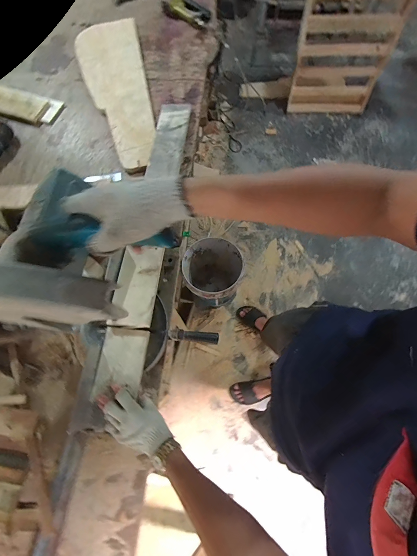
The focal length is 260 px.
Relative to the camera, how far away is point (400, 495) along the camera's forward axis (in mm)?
180

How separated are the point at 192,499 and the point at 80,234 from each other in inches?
17.93

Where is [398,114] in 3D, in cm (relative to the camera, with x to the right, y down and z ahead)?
(123.4, -105.9, 170.0)

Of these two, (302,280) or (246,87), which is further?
(246,87)

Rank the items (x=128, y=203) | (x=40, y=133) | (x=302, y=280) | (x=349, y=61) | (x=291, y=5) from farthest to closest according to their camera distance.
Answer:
1. (x=291, y=5)
2. (x=349, y=61)
3. (x=302, y=280)
4. (x=40, y=133)
5. (x=128, y=203)

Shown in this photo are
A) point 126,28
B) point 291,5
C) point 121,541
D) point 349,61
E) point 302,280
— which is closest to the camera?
point 121,541

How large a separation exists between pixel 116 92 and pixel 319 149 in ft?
4.237

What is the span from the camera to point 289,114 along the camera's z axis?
1.780 meters

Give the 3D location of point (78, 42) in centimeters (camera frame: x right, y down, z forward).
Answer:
(-50.8, -92.3, 102.9)

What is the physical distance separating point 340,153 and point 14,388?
1.952 m

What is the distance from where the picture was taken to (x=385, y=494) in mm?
182

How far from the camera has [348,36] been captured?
1478 mm

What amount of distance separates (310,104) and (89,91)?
1.464 metres

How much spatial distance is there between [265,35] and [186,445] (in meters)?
2.651

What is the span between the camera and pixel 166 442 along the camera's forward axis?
1.675ft

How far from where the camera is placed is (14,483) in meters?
0.565

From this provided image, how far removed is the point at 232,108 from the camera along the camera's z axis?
1795 millimetres

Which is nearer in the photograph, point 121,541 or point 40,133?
point 121,541

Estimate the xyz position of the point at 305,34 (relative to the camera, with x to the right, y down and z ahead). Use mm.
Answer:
(546, -1368, 1475)

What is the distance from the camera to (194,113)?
895 millimetres

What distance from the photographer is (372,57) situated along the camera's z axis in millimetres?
1543

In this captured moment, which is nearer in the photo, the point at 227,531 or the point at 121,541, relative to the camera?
the point at 227,531

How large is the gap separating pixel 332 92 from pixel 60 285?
208.6 cm
